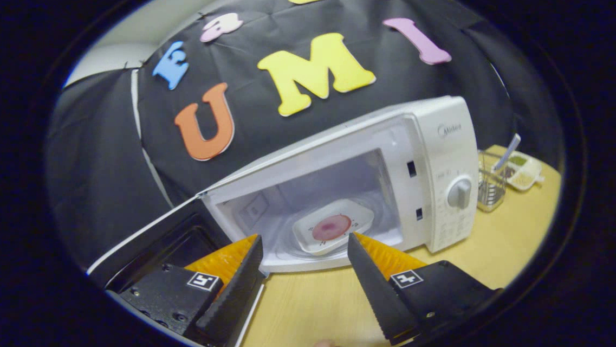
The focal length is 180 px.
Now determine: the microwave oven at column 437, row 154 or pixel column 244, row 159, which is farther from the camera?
pixel column 244, row 159
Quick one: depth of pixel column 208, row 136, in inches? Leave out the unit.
22.5
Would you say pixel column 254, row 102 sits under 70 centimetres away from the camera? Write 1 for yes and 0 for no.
1
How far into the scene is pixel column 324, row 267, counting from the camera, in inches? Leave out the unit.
11.1
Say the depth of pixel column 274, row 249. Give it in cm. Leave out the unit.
35.0
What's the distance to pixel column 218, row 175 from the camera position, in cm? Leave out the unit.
60.1
